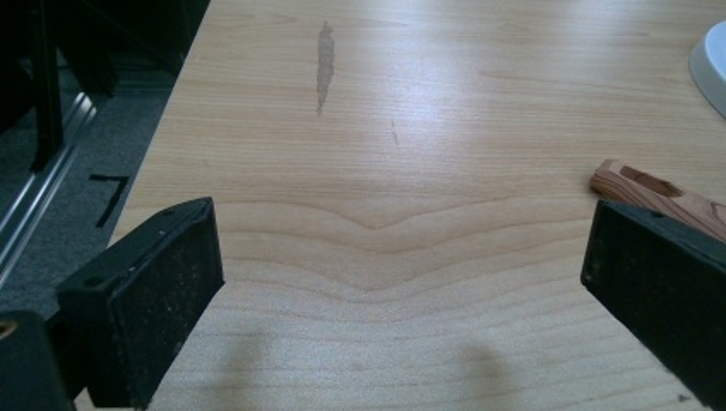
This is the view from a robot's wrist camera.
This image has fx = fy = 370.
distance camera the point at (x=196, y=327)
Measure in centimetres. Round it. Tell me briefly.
From the lens, the point at (x=196, y=327) is about 11 cm away.
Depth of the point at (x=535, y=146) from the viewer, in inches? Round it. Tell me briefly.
The distance between the lens and the point at (x=535, y=146) is 7 in.
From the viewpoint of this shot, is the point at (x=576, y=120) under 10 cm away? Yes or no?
no
